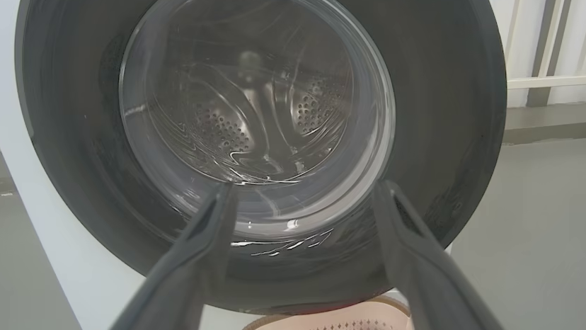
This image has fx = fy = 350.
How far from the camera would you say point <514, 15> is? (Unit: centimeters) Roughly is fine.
129

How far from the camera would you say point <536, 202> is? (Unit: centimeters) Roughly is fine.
111

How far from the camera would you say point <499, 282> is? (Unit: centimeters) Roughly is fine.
80

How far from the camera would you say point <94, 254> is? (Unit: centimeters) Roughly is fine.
49

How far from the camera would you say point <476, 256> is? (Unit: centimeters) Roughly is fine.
88

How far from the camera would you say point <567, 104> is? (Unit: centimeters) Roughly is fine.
149

